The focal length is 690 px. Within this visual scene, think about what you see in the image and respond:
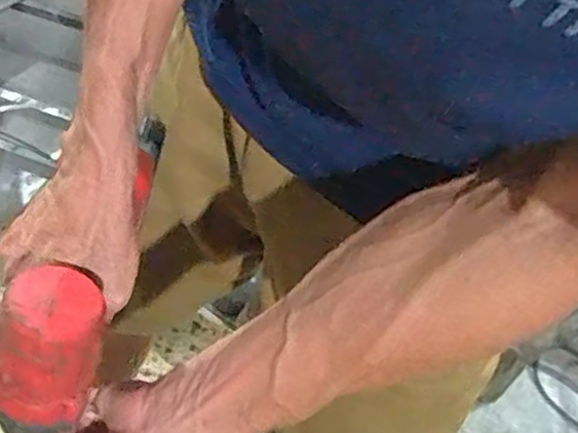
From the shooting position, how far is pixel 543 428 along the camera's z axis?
147.6cm

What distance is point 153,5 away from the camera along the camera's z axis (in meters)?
0.378

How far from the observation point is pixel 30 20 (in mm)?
2059

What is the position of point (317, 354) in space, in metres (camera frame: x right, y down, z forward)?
(0.012, 0.072, 0.373)

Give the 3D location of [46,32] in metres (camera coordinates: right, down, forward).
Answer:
(-0.769, -0.588, 2.087)

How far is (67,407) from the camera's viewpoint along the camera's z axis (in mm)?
378

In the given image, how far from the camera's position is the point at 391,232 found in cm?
37.0

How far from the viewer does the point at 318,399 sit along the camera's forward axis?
1.260 ft

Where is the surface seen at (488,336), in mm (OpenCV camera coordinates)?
(86, 54, 340)

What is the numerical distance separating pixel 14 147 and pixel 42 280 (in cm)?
136.7

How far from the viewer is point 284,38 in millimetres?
353

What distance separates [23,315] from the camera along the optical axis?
1.135 feet

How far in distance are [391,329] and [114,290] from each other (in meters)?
0.166

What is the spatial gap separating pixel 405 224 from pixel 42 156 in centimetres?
148.1

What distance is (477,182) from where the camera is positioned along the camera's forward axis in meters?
0.352

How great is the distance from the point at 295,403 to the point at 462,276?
11.7 centimetres
